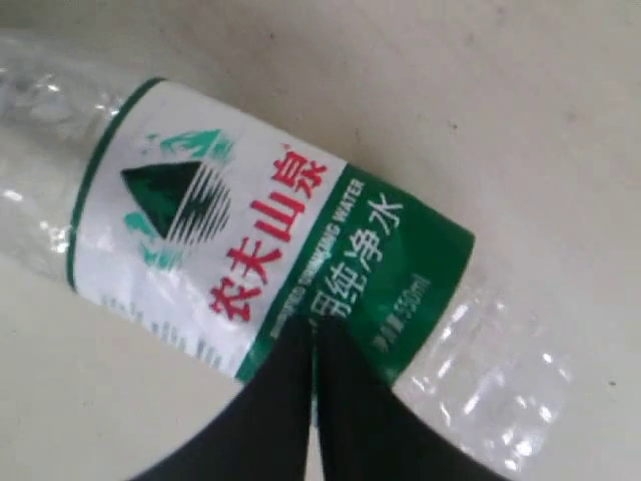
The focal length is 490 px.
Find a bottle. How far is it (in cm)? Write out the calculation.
Pixel: (127, 169)
Edge pixels: (210, 364), (315, 149)
Span in pixels = √((315 − 210)² + (364 − 149)²) = 239 px
Real span ≈ 5.9 cm
Depth = focal length × real span / span in pixels = 490 × 5.9 / 239 = 12.1 cm
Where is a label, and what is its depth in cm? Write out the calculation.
Pixel: (218, 227)
Edge pixels: (89, 166), (425, 339)
Span in pixels = √((425 − 89)² + (339 − 166)²) = 378 px
Real span ≈ 8.7 cm
Depth = focal length × real span / span in pixels = 490 × 8.7 / 378 = 11.3 cm
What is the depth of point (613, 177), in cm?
13.2
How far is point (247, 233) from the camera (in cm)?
11.3
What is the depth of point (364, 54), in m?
0.135
